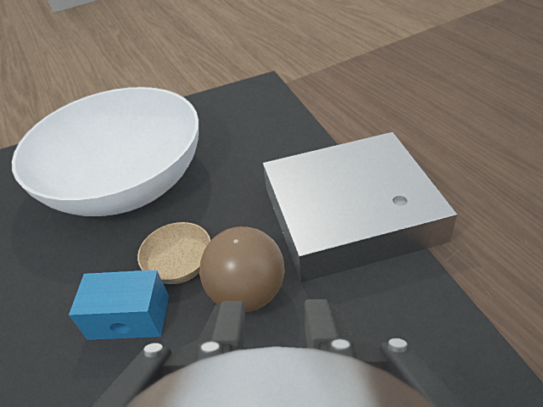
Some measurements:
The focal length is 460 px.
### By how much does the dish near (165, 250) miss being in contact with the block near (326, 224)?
6.6 centimeters

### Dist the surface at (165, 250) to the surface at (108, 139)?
19.0 centimeters

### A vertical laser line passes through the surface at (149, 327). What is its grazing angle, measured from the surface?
0°

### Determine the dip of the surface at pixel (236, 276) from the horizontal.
49°

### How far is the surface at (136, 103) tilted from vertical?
21°

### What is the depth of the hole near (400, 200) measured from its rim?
0.4 centimeters

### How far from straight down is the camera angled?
46°

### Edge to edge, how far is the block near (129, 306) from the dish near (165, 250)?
0.5 centimeters

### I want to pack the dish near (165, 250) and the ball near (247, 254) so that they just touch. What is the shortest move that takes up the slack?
1.3 centimeters

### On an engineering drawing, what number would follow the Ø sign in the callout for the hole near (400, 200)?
1.3 centimeters

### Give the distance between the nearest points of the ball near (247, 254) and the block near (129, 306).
3.5 centimeters

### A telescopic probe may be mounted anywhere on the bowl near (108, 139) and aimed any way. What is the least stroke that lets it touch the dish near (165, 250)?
2.9 centimeters

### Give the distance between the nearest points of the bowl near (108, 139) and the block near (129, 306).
6.5 centimeters

